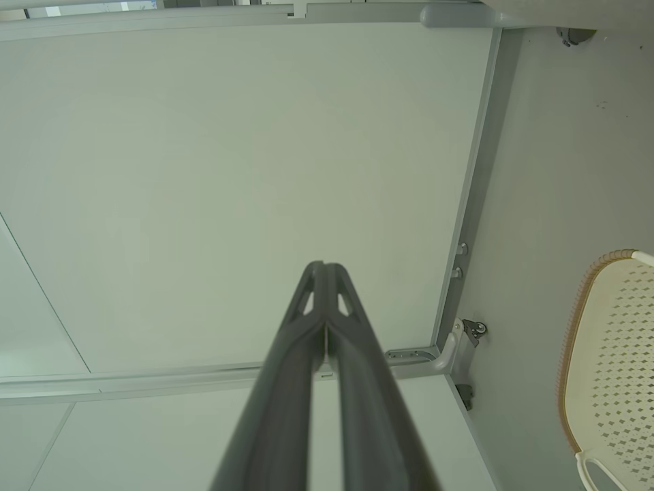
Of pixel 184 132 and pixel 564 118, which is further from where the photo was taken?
pixel 184 132

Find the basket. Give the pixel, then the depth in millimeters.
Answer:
[628, 354], 452 millimeters

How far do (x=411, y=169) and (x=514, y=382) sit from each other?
585 mm

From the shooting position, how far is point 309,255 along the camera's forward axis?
919mm

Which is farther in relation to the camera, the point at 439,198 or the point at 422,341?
the point at 422,341

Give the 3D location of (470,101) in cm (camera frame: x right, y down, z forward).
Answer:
(32.3, -32.3, 75.8)

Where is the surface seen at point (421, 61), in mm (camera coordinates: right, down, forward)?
(199, -389, 705)

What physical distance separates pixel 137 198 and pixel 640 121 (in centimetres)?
97.0

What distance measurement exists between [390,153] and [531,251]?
380mm

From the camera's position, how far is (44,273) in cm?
85.9

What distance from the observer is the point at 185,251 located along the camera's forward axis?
2.871 feet

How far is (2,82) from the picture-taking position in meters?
0.63

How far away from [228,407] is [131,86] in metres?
0.86

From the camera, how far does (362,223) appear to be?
891 millimetres

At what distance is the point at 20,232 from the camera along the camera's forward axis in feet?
2.61

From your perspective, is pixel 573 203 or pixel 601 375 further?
pixel 573 203

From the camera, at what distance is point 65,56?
628 mm

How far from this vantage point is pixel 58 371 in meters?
1.04
